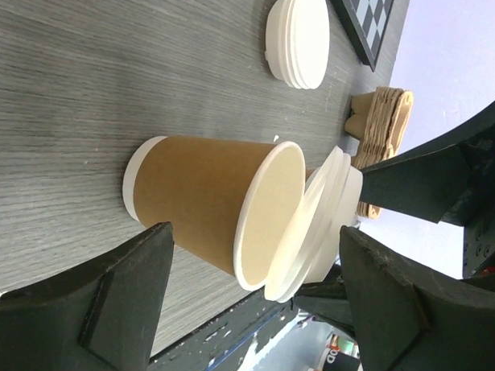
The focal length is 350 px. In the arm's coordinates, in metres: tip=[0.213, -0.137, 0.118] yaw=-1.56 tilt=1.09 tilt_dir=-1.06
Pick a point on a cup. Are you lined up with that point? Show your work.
Cup: at (214, 186)
Where the gripper would land if it went straight down: (94, 175)
Offset right in the picture ≈ 0.016 m
Offset up in the picture ≈ 0.005 m, ignoring height (the point only appears below the landing spot because of the viewpoint)
Picture right, in the arm's axes = (cos(yaw), sin(yaw)) = (cos(-1.56), sin(-1.56)) = (0.011, -1.000)
Picture up, in the arm's axes = (-sin(yaw), cos(yaw)) = (1.000, 0.011)
Move = offset right × picture right + offset up × picture up = 0.016 × (0.011, -1.000) + 0.005 × (1.000, 0.011) = (0.005, -0.016) m
Target = tip + move = (0.213, -0.137) + (0.005, -0.016) = (0.218, -0.153) m
Length of the move = √(0.005² + (-0.016)²) = 0.017 m
Lined up (within 0.02 m)? 0.017 < 0.02, so yes
